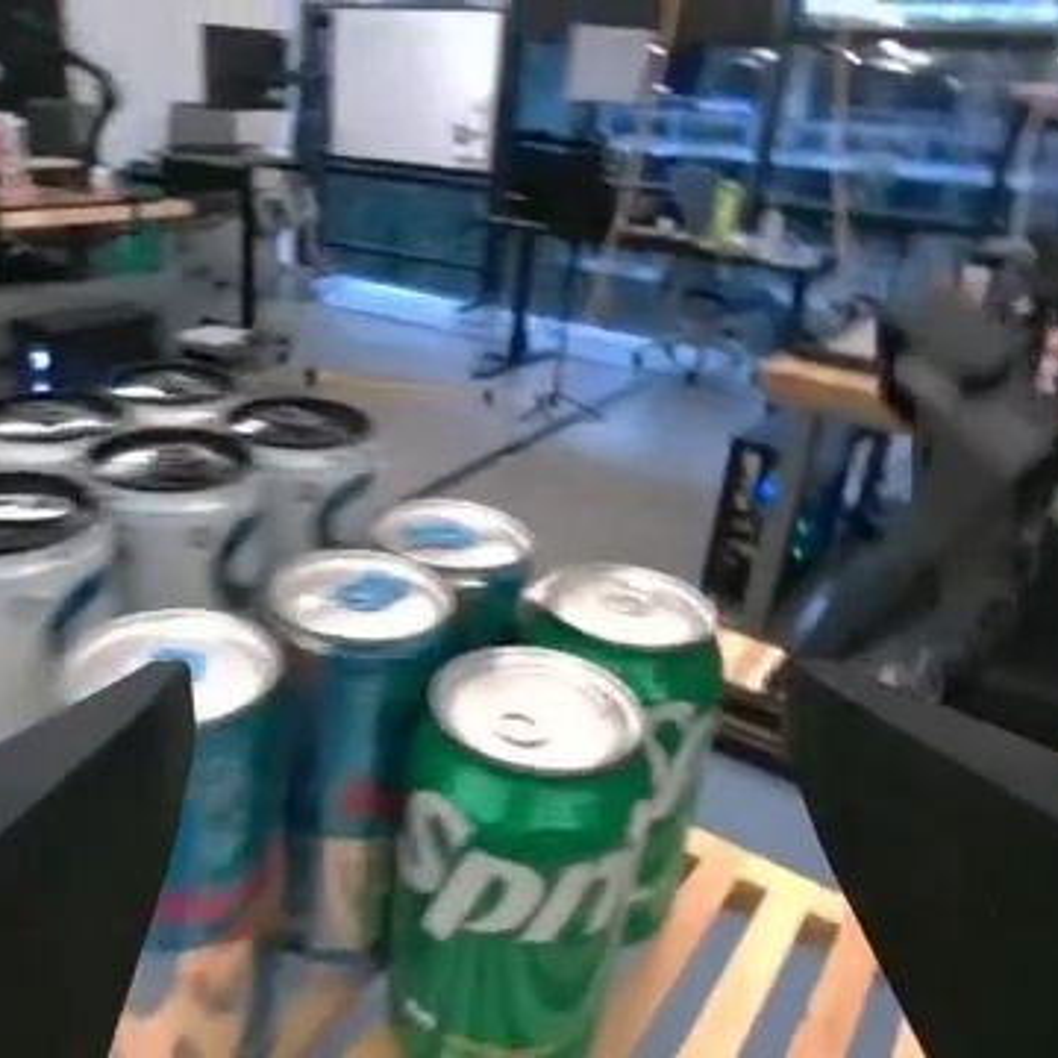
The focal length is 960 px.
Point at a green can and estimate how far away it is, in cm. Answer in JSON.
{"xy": [527, 765], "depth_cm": 22.3}
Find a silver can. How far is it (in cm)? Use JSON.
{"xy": [174, 474], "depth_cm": 27.7}
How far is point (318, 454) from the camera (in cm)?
30.7
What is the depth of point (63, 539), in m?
0.240
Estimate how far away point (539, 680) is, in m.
0.254
